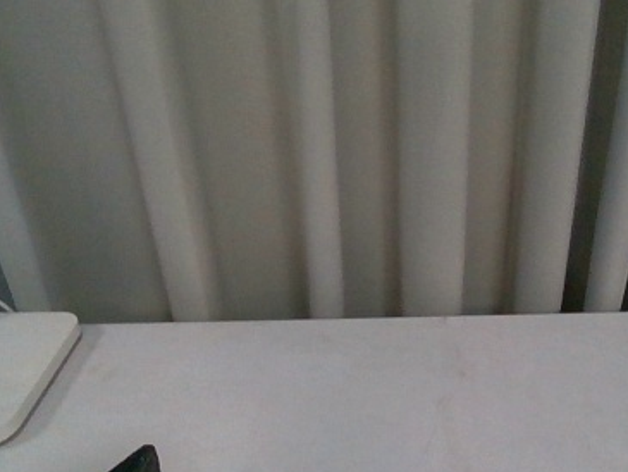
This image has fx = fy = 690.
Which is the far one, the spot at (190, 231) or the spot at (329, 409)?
The spot at (190, 231)
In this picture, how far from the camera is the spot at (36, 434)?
19.1 inches
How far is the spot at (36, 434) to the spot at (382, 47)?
15.5 inches
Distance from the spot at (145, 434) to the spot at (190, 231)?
8.0 inches
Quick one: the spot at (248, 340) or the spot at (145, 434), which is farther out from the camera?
The spot at (248, 340)
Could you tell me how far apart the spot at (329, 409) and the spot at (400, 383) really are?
2.4 inches
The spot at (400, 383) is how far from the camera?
20.3 inches
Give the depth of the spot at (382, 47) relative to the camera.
22.4 inches
